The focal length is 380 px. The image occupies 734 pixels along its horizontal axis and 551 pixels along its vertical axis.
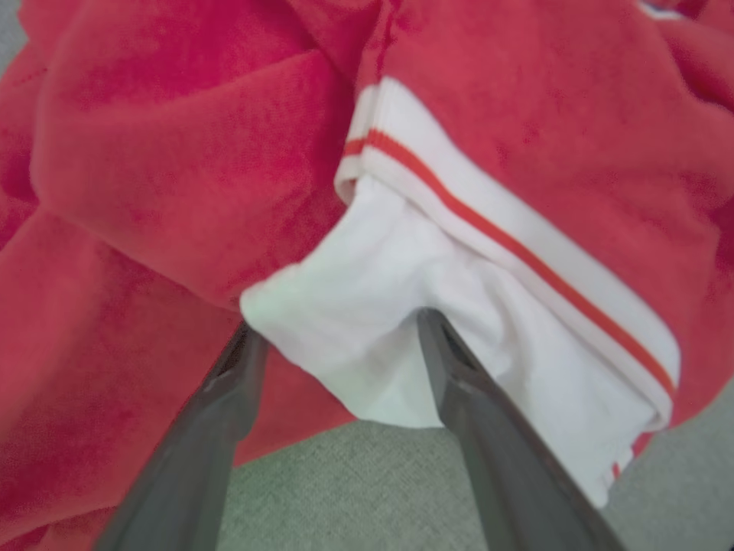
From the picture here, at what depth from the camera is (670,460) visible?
0.167m

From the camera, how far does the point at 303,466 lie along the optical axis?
138 mm

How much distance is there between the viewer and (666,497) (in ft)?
0.551

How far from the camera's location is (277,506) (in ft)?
0.449

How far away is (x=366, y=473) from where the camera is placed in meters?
0.141

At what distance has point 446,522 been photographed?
149mm

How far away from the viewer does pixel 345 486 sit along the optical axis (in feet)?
0.460

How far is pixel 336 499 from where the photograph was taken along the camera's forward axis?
0.459 ft

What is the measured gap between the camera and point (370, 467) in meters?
0.141
